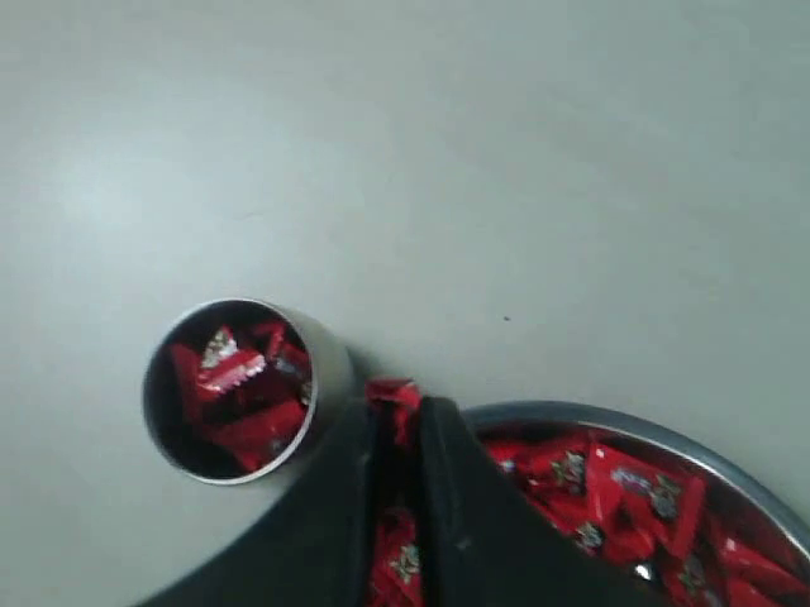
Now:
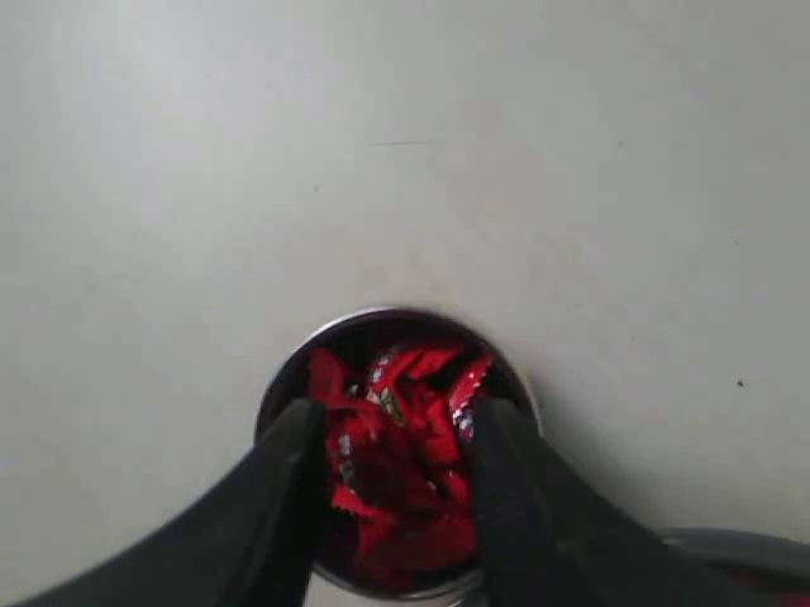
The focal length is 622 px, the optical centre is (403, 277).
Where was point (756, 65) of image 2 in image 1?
[466, 107]
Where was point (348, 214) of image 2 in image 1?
[216, 271]
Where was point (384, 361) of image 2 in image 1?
[217, 338]
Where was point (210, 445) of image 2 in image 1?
[144, 462]
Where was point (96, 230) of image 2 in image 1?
[39, 328]
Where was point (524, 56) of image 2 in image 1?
[316, 138]
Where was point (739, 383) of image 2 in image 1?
[505, 319]
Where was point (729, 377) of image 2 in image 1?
[495, 315]
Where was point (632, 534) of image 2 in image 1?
on the gripper
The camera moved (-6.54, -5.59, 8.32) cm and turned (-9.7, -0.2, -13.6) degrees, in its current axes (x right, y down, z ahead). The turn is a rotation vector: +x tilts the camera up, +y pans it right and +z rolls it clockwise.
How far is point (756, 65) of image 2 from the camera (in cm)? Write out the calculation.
In image 1: (466, 107)
Lens distortion: small
With the camera's turn undone = (466, 107) rotated by (9.7, 0.2, 13.6) degrees = (526, 10)
Disparity in x = 526 − 756 = -230 px
Pixels from centre = 526 − 403 = 123 px
Depth = (focal length × move right − pixels from centre × move ahead) ÷ disparity = (622 × (-6.54) − 123 × 8.32) ÷ (-230) = (-4067.88 − 1023.36) ÷ (-230) = -5091.24 ÷ (-230) = 22.1 cm
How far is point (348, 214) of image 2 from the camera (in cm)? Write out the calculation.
In image 1: (216, 271)
Lens distortion: small
With the camera's turn undone = (216, 271) rotated by (9.7, 0.2, 13.6) degrees = (234, 121)
Disparity in x = 234 − 348 = -114 px
Pixels from centre = 234 − 403 = -169 px
Depth = (focal length × move right − pixels from centre × move ahead) ÷ disparity = (622 × (-6.54) − (-169) × 8.32) ÷ (-114) = (-4067.88 − (-1406.08)) ÷ (-114) = -2661.8 ÷ (-114) = 23.3 cm
